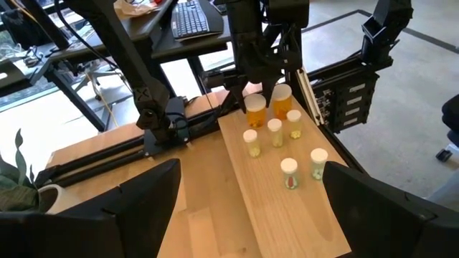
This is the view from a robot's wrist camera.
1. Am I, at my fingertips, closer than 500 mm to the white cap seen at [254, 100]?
yep
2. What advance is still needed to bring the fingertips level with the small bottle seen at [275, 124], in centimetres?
32.5
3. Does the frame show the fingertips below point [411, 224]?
nope
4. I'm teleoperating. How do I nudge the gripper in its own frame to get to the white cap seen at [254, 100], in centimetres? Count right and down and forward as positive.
3.5, 4.8, 37.2
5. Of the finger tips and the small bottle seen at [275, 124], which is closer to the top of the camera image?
the small bottle seen at [275, 124]
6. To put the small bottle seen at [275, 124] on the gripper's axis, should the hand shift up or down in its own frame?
down
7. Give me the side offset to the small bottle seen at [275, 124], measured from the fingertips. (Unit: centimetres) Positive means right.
7.1
